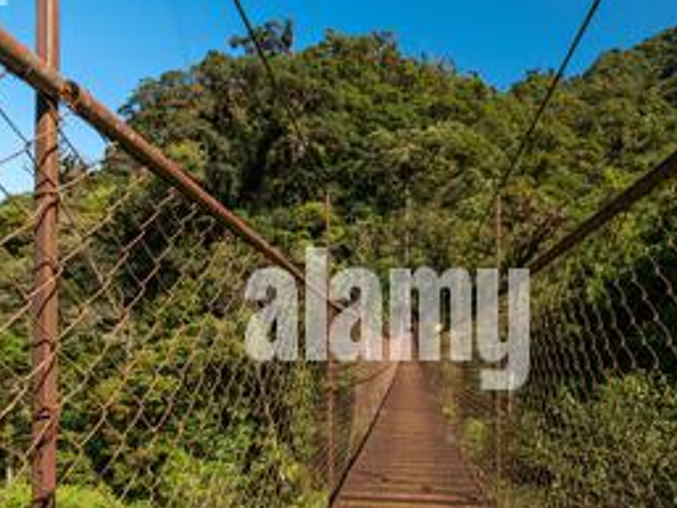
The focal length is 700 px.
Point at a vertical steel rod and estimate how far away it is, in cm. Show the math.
Location: (499, 390)
Opposite edges: (499, 196), (499, 506)
Size in pixels = 506 - 196 = 310 px
Real size ≈ 170.0 cm
Distance = focal length × real size / size in pixels = 700 × 170.0 / 310 = 383.9 cm
